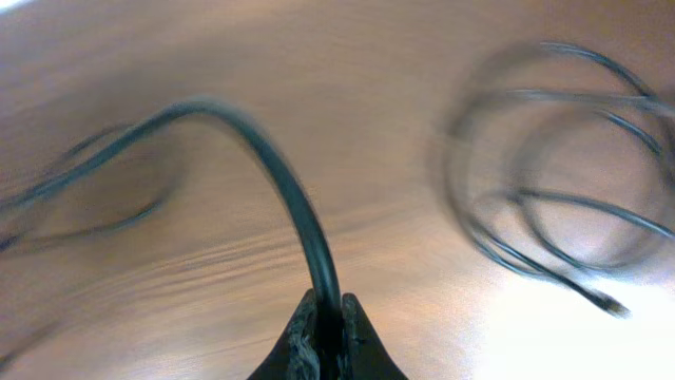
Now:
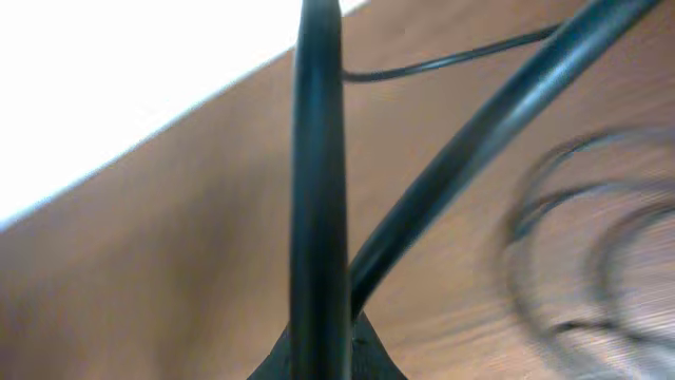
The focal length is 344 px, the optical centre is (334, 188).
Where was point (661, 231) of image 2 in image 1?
[577, 138]
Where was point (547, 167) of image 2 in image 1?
[497, 74]
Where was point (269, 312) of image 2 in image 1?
[206, 202]
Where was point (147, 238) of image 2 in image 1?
[51, 117]
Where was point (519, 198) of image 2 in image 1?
[468, 101]
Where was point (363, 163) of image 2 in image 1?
[319, 52]
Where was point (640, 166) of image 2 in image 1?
[572, 80]
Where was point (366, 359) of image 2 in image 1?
on the gripper
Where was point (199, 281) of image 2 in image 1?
[123, 168]
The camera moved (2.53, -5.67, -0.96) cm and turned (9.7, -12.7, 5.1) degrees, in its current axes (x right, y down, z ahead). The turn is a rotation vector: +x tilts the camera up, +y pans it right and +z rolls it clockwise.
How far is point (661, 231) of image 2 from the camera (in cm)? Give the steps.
Same point in image 1: (577, 138)
Lens distortion: small
Corrected for the turn = (577, 138) rotated by (-9.7, 12.7, -5.1) degrees = (704, 163)
Parallax in y = 163 - 231 = -68 px
Pixels from centre = 163 - 188 = -25 px
Depth = (focal length * move down - pixels from centre * move ahead) / parallax = (344 * (-5.67) - (-25) * (-0.96)) / (-68) = (-1950.48 - 24) / (-68) = -1974.48 / (-68) = 29.0 cm
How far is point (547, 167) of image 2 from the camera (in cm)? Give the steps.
Same point in image 1: (497, 74)
Lens distortion: small
Corrected for the turn = (497, 74) rotated by (-9.7, 12.7, -5.1) degrees = (582, 106)
Parallax in y = 106 - 167 = -61 px
Pixels from centre = 106 - 188 = -82 px
Depth = (focal length * move down - pixels from centre * move ahead) / parallax = (344 * (-5.67) - (-82) * (-0.96)) / (-61) = (-1950.48 - 78.72) / (-61) = -2029.2 / (-61) = 33.3 cm
